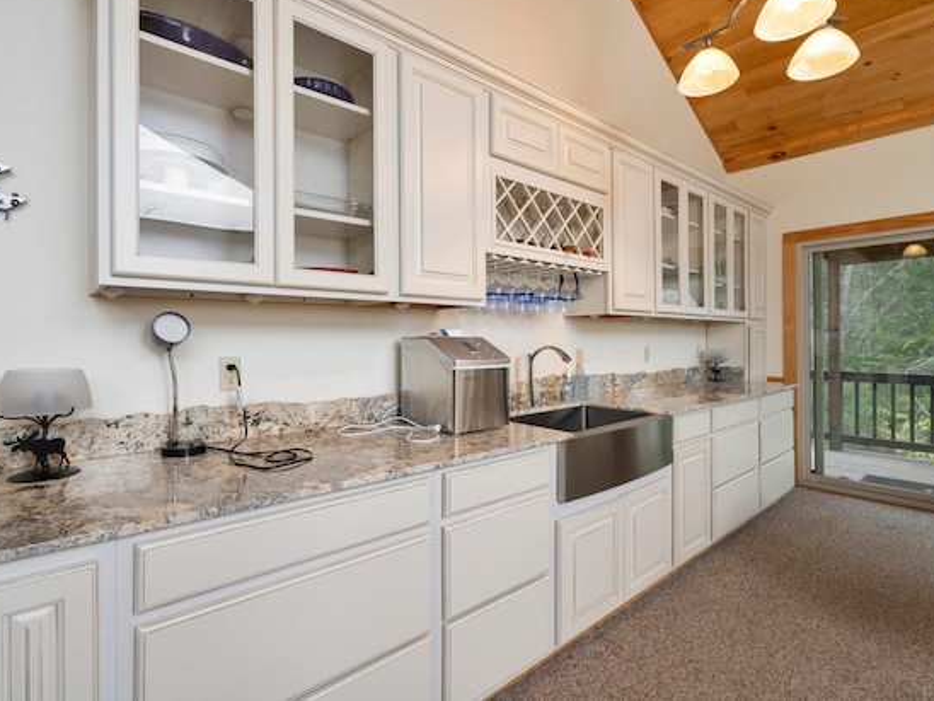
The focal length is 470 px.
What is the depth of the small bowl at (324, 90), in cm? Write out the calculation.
Edges: (294, 77), (354, 97)
Physical size: about 20.9 cm
Size in the image = sqrt((354 - 294)^2 + (97 - 77)^2) = 63 px
Depth = focal length * physical size / size in the image = 470 * 20.9 / 63 = 155.9 cm
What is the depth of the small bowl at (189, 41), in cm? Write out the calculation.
Edges: (138, 18), (251, 59)
Physical size: about 33.8 cm
Size in the image = sqrt((251 - 138)^2 + (59 - 18)^2) = 120 px
Depth = focal length * physical size / size in the image = 470 * 33.8 / 120 = 132.4 cm
